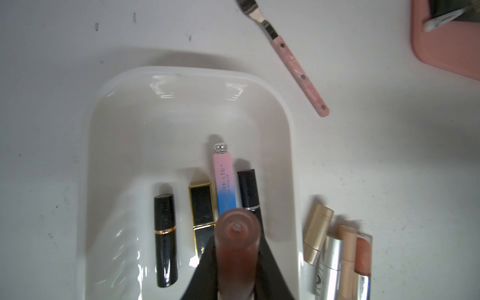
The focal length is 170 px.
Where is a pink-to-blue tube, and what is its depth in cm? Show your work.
Location: (224, 182)
Edges: (215, 179), (234, 177)
Apparent size = √((234 - 215)² + (179 - 177)²) = 19 px
Physical size ≈ 2.0 cm
Depth = focal length × physical size / apparent size = 170 × 2.0 / 19 = 17.9 cm
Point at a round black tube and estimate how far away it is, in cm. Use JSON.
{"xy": [165, 241], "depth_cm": 16.1}
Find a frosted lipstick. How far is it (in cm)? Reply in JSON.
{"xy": [238, 241], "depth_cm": 6.5}
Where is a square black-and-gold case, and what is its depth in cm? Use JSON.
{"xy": [201, 205], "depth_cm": 16.5}
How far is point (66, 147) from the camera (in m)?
0.169
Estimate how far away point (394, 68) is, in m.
0.261
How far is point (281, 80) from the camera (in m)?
0.221
